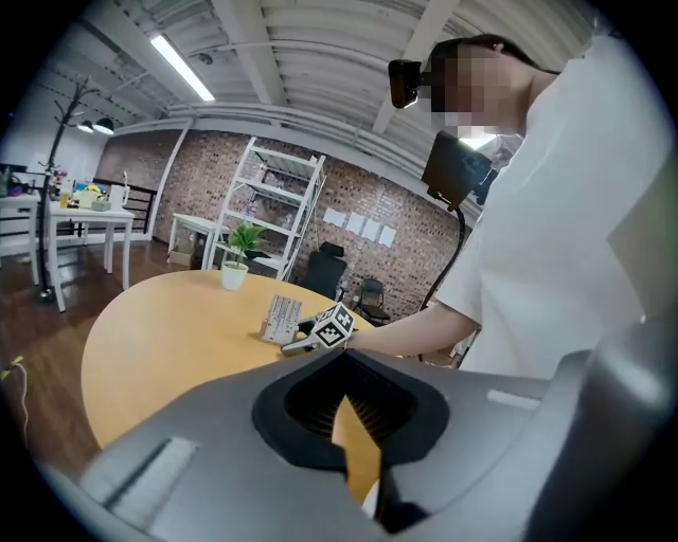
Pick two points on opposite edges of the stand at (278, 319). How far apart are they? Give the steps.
Physical size ≈ 9.8 cm
Endpoints: (266, 316), (298, 324)
Apparent size = √((298 - 266)² + (324 - 316)²) = 33 px
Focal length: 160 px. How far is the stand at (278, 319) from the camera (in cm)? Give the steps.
Depth = focal length × physical size / apparent size = 160 × 9.8 / 33 = 47.5 cm
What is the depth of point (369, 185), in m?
2.66
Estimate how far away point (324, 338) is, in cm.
35.5
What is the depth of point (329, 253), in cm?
242.6
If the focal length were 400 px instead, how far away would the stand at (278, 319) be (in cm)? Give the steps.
Depth = focal length × physical size / apparent size = 400 × 9.8 / 33 = 118.8 cm
